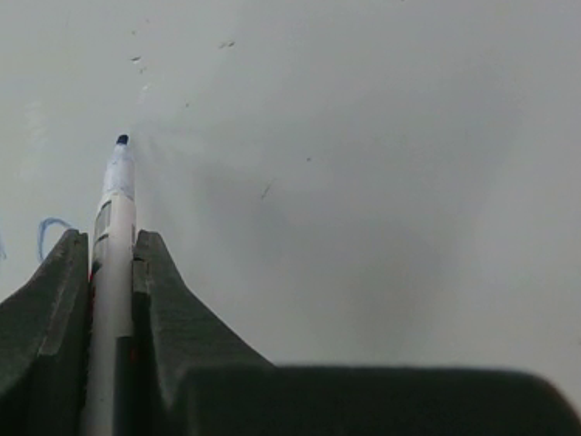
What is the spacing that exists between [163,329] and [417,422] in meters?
0.059

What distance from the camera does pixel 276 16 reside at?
179 mm

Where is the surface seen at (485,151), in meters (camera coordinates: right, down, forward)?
(0.052, -0.019, 0.199)

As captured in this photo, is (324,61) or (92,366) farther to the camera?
(324,61)

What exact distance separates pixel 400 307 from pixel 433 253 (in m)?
0.022

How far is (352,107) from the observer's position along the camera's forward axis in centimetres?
19.2

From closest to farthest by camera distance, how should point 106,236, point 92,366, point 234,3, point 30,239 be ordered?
point 92,366, point 106,236, point 234,3, point 30,239

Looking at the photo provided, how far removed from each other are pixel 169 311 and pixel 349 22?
0.111m

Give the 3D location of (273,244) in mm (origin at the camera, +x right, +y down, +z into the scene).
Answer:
(-6, 8, 213)

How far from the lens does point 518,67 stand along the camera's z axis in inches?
7.39

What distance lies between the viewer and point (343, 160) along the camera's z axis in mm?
199

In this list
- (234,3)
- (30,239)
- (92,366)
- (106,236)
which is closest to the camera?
(92,366)

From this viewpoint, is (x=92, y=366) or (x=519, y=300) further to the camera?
(x=519, y=300)

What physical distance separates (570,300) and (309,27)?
0.115 m

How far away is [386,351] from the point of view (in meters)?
0.232

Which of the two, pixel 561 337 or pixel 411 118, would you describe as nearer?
pixel 411 118

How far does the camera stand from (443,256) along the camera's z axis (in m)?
0.215

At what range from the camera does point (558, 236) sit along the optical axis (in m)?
0.212

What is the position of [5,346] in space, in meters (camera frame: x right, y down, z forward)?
(-0.035, 0.016, 0.079)

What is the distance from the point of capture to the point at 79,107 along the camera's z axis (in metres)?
0.190

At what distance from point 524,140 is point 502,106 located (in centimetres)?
1.2

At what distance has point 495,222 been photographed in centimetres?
21.0

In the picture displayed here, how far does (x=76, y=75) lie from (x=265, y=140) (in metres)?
0.059
